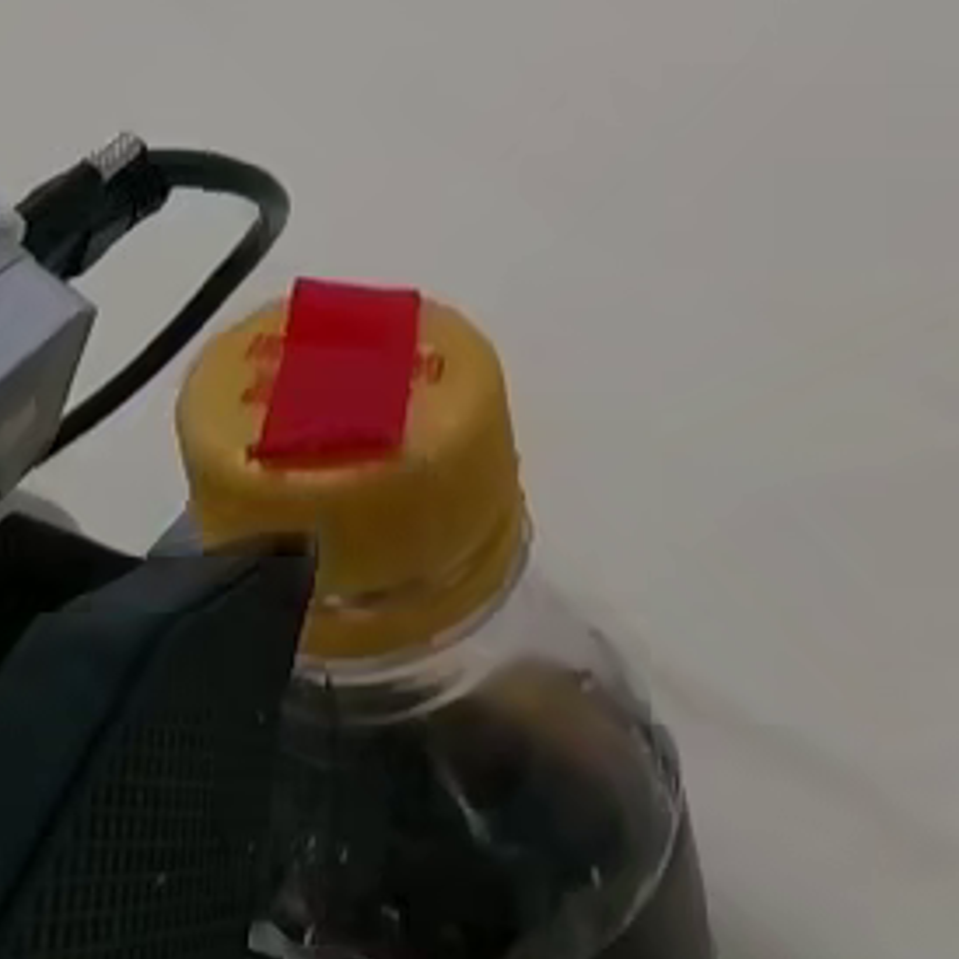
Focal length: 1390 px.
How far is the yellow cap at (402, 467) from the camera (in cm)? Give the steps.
Actual size ≈ 3.0 cm
Edges: (195, 506), (515, 446)
Apparent size = √((515 − 195)² + (506 − 446)²) = 326 px
Distance from the camera = focal length × actual size ÷ apparent size = 1390 × 3.0 ÷ 326 = 12.8 cm
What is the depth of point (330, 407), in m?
0.124
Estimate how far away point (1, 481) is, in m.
0.170
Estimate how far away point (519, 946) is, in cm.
15.6
